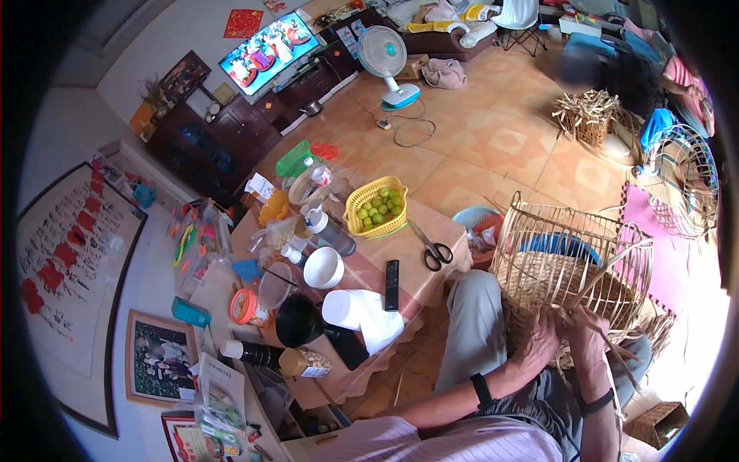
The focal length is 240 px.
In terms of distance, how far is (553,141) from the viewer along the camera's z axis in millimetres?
1046

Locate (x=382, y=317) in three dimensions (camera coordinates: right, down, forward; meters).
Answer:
(0.019, 0.207, 0.582)

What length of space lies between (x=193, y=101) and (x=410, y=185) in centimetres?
276.8

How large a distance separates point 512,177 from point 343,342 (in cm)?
113.2

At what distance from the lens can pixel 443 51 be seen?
1656 mm

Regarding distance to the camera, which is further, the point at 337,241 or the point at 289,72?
the point at 289,72

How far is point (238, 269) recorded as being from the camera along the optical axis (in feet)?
2.913

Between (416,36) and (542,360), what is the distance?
2528 millimetres

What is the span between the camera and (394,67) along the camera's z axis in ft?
3.897

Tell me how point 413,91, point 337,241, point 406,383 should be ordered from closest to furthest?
point 337,241 < point 406,383 < point 413,91

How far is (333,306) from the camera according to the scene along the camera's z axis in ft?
1.781

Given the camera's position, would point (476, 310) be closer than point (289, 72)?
Yes

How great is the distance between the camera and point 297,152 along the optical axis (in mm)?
1212

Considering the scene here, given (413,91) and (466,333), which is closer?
(466,333)

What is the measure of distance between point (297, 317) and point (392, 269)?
32.7cm

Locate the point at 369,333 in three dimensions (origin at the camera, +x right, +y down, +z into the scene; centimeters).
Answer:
(-1.3, 24.7, 56.6)

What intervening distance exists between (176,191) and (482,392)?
8.963 feet

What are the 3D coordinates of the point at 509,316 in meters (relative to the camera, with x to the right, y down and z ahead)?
(0.308, 0.182, 0.455)

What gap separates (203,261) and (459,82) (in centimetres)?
233.2

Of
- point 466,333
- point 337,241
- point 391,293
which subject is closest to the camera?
point 466,333

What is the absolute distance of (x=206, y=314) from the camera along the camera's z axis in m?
0.771

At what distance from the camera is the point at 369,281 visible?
67.9cm

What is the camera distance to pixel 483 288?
0.471 m
